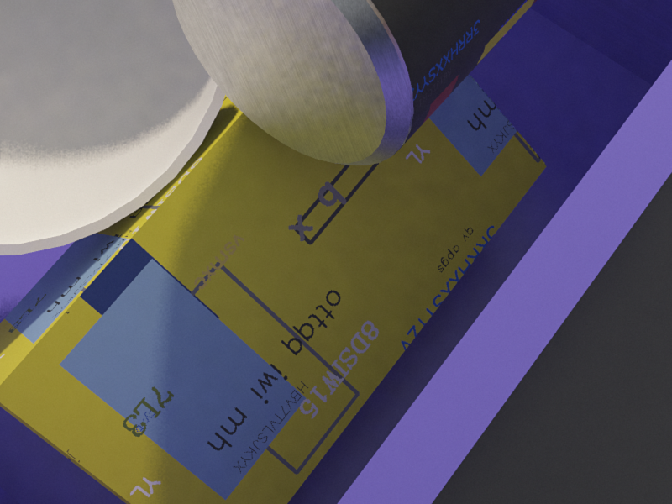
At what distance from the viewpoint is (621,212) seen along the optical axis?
199 millimetres

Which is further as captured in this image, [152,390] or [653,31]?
[653,31]

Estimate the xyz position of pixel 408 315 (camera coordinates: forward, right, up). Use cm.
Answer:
(30.9, 2.3, -2.0)

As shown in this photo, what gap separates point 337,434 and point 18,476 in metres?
0.124

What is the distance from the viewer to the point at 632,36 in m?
0.379

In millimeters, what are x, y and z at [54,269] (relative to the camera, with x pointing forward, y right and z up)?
(315, -90, -5)

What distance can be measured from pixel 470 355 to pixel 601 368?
0.612 feet

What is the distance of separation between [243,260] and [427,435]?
113mm

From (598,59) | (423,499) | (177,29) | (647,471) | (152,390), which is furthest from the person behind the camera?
(598,59)

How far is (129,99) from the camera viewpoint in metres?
0.315

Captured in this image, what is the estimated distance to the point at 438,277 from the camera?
313 mm

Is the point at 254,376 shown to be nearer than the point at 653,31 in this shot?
Yes

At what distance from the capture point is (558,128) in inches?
15.32

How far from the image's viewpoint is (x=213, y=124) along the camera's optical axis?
298mm

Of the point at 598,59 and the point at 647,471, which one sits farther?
the point at 598,59

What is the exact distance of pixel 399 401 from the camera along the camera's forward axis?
35.5 centimetres

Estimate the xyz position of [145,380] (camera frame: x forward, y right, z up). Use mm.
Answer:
(273, -53, -35)

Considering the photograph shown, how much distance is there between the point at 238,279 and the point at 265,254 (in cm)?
1.1

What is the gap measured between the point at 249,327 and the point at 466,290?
0.362 feet

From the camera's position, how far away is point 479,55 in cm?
24.1

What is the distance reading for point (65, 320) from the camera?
0.263 metres

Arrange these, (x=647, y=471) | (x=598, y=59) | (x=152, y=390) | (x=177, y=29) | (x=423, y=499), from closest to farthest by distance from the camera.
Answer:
(x=423, y=499) < (x=152, y=390) < (x=177, y=29) < (x=647, y=471) < (x=598, y=59)

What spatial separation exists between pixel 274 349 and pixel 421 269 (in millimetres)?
54
